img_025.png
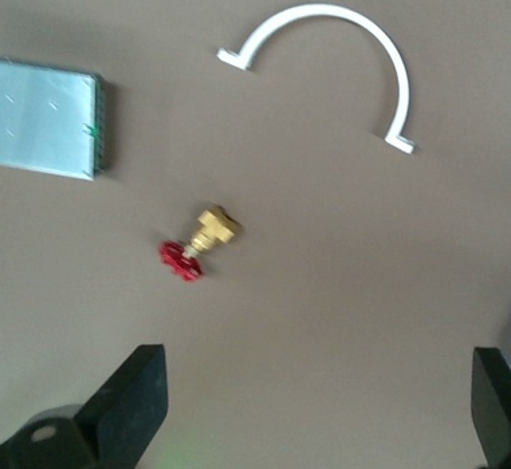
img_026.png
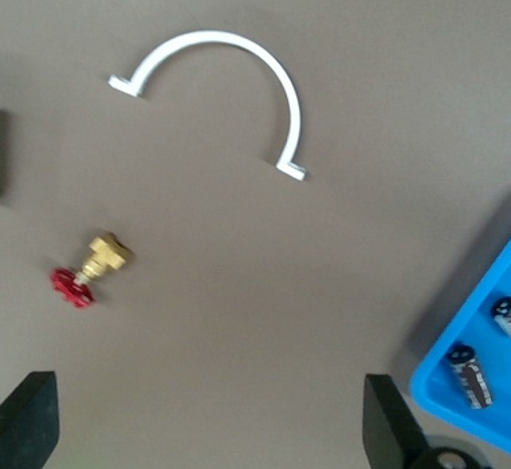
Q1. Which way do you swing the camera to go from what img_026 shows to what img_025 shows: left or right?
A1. left

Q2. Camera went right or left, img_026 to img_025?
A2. left

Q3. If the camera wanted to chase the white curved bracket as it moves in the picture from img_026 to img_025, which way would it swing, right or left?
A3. right

